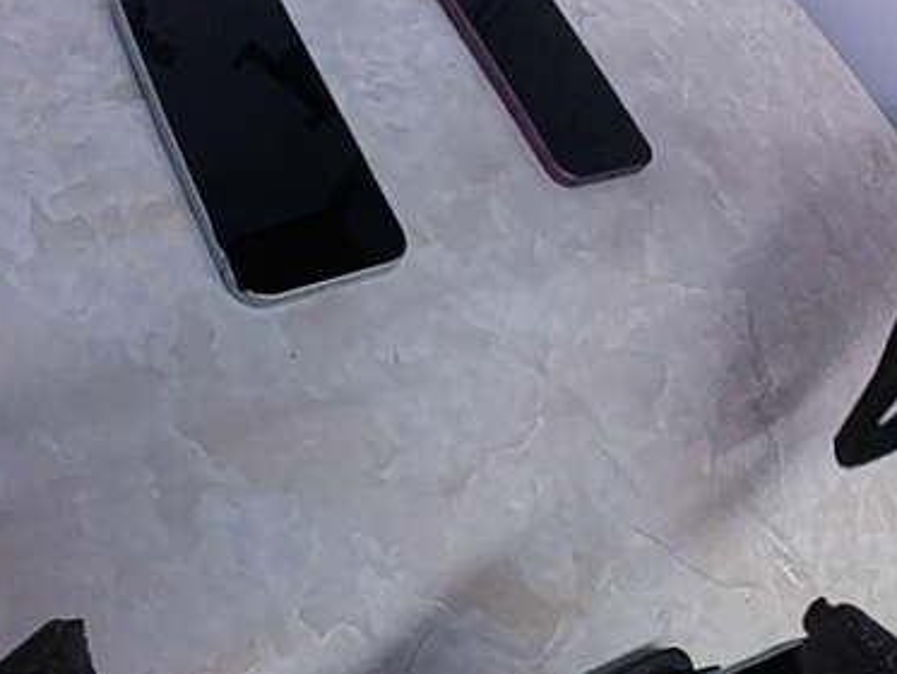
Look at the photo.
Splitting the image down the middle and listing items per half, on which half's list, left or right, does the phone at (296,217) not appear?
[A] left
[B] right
B

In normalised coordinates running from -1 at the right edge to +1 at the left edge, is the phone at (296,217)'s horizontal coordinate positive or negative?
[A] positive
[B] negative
A

